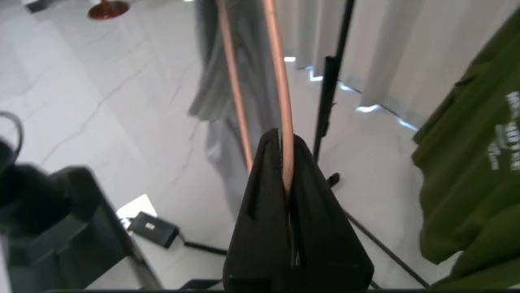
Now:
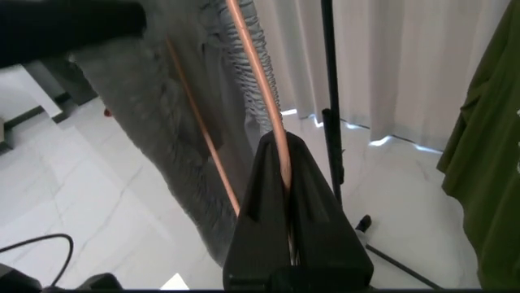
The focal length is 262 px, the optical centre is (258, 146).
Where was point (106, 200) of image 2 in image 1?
[82, 108]
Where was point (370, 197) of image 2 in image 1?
[344, 158]
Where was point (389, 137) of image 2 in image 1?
[377, 106]
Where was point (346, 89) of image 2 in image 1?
[350, 48]
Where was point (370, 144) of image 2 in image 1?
[357, 109]
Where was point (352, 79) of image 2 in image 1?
[359, 38]
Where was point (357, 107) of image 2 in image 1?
[356, 69]
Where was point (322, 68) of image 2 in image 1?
[333, 19]
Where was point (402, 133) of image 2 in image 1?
[391, 104]
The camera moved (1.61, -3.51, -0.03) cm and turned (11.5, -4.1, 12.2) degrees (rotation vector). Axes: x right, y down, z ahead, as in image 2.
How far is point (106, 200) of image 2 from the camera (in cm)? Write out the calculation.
Match in image 1: (82, 108)
Lens distortion: small
Corrected for the turn = (82, 108) rotated by (-11.5, 4.1, -12.2) degrees = (109, 196)
Disparity in y = 196 - 200 = -4 px, too small to triangulate
Estimated depth: about 177.0 cm
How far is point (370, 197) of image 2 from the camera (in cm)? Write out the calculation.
Match in image 1: (344, 158)
Lens distortion: small
Corrected for the turn = (344, 158) rotated by (-11.5, 4.1, -12.2) degrees = (374, 191)
Disparity in y = 191 - 197 = -6 px, too small to triangulate
Estimated depth: about 129.5 cm
